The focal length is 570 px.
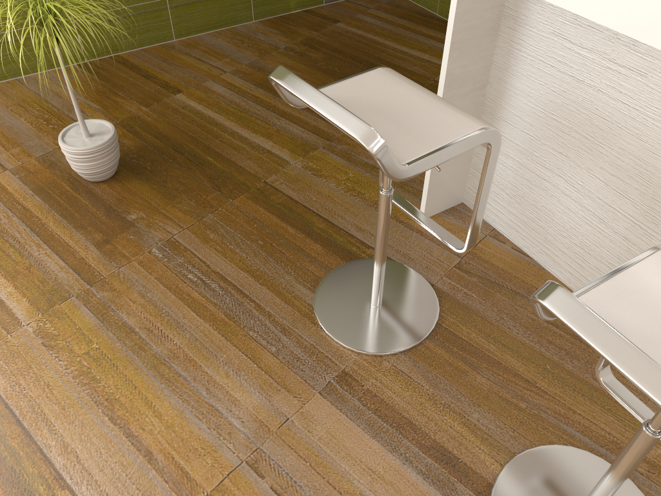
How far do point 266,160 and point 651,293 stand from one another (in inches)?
71.4

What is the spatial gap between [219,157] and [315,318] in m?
1.01

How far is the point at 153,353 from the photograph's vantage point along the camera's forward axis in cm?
178

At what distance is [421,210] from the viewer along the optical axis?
223 centimetres

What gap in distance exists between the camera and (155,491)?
147 cm

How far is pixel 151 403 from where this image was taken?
166cm

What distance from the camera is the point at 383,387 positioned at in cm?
170

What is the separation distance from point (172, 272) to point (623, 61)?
155 cm

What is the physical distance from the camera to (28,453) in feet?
5.07

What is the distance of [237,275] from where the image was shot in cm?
202

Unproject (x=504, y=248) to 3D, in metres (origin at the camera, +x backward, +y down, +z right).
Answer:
(-2.13, 0.00, 0.65)

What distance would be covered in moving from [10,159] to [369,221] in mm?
1619

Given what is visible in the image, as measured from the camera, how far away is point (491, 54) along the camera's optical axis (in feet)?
6.17

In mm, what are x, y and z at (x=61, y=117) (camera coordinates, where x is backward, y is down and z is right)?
(-2774, -630, -1303)

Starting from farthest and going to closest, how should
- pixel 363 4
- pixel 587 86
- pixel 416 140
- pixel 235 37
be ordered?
pixel 363 4 → pixel 235 37 → pixel 587 86 → pixel 416 140

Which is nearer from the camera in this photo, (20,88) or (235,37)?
(20,88)

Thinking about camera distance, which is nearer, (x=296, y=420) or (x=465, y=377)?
(x=296, y=420)

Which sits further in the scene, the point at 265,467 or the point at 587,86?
the point at 587,86

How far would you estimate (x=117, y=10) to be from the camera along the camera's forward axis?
313 centimetres

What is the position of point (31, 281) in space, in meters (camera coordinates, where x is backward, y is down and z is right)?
(-2.00, 0.12, -1.05)

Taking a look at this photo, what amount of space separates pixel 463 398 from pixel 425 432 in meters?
0.16

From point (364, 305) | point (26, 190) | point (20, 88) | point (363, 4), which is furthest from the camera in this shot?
point (363, 4)

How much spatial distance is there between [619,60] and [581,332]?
1.04 metres
